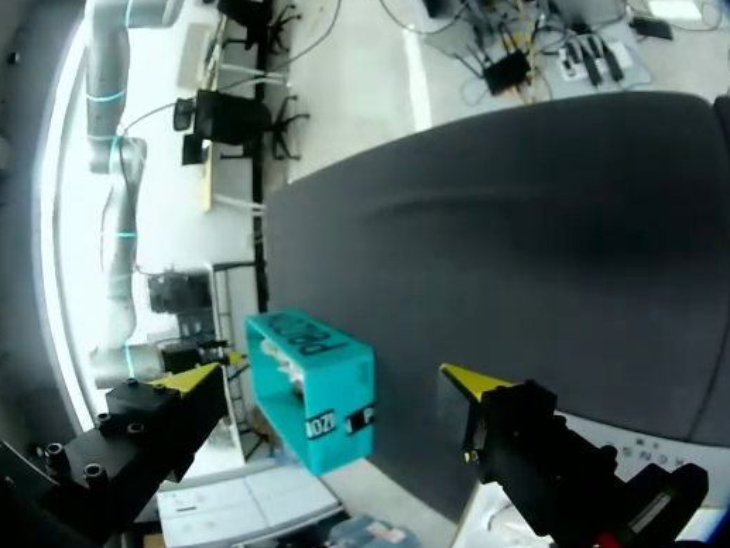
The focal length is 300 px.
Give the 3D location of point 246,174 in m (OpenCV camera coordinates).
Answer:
(-1.324, -1.123, 3.038)

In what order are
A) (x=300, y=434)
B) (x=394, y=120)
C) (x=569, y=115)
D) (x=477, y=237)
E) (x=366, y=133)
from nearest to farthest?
(x=569, y=115) → (x=477, y=237) → (x=300, y=434) → (x=394, y=120) → (x=366, y=133)

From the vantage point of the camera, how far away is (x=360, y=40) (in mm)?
1579

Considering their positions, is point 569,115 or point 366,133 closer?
point 569,115

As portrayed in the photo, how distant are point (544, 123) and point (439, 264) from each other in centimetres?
25.1

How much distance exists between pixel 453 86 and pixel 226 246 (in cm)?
276.0

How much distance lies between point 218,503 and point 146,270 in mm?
2575

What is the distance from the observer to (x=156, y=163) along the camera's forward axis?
7.767 ft

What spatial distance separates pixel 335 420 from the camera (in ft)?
1.794

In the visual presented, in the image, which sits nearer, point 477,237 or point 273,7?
point 477,237

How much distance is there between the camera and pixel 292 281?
872 mm

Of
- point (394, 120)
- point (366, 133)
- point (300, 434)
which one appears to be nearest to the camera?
point (300, 434)

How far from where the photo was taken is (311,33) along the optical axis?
2.054m

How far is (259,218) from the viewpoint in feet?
10.565

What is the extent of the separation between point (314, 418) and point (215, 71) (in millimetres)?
3075

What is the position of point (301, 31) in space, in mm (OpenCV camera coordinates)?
(-564, -2403, 2190)

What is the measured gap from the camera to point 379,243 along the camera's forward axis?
1.780 feet

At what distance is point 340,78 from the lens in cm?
181.2

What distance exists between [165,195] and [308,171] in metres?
1.590

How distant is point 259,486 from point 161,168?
3586mm

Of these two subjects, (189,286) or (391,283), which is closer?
(391,283)

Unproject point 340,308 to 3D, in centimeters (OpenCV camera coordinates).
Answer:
(-5.4, 7.9, 67.1)

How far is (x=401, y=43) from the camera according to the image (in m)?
1.320
